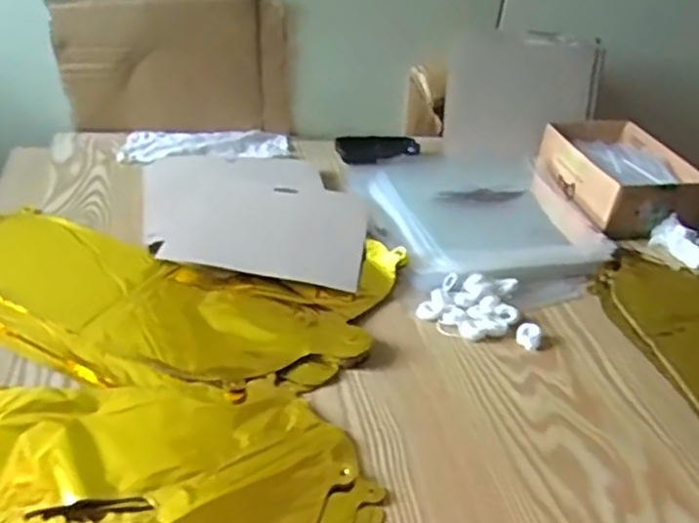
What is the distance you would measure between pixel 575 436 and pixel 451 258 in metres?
0.214

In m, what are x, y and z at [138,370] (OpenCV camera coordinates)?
(-0.167, 0.086, 0.518)

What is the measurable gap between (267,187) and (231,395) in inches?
12.03

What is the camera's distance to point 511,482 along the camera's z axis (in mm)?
470

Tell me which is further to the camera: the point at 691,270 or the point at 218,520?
the point at 691,270

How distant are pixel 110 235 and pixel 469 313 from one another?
1.253 ft

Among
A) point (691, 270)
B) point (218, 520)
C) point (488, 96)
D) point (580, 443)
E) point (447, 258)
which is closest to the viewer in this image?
point (218, 520)

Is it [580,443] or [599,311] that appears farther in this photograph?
[599,311]

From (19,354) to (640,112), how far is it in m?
1.677

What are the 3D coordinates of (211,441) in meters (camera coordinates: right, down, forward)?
(-0.098, 0.128, 0.465)

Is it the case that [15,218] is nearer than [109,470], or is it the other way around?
[109,470]

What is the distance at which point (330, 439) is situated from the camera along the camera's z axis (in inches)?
18.57

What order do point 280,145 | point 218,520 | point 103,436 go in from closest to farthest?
point 218,520 < point 103,436 < point 280,145

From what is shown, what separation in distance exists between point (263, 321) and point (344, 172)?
0.304 m

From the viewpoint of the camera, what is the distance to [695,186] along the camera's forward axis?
78.0 cm

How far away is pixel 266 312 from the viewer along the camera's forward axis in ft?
1.939

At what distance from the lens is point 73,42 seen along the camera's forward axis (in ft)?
2.651

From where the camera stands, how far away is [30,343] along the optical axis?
537mm

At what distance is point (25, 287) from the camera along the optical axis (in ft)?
1.951

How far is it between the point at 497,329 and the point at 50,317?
15.64 inches

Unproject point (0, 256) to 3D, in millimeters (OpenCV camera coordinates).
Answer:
(-332, -5, 622)

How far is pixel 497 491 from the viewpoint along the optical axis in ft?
1.512

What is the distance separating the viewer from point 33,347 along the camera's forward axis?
0.533 meters
